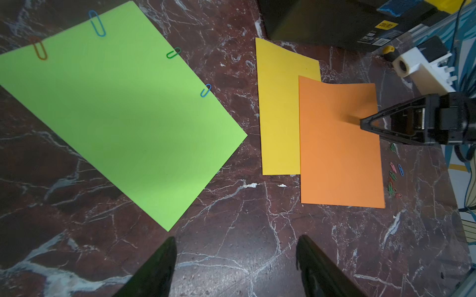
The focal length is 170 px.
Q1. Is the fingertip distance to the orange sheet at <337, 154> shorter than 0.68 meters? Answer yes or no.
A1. yes

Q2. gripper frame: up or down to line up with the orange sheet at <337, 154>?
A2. Move down.

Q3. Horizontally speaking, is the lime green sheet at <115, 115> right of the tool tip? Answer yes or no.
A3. no

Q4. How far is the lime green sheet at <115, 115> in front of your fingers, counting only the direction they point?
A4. I'd say 0.110 meters.

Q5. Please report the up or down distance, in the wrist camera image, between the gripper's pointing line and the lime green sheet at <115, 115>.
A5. 0.037 meters up in the tool frame.

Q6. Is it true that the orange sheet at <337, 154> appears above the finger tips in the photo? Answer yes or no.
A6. Yes.

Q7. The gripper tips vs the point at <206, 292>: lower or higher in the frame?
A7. The gripper tips are higher in the frame.

